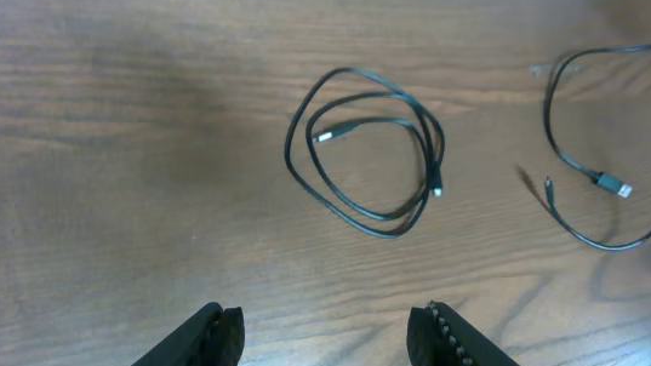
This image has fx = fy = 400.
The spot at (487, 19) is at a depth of 0.467 metres.
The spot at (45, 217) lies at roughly 0.269 metres from the camera.
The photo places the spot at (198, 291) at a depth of 0.284 metres.
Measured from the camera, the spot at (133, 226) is 0.284 metres away.
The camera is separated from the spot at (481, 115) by 0.419 metres.
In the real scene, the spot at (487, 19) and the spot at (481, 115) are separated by 0.135 metres, point to point.
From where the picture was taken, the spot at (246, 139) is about 0.330 metres away.
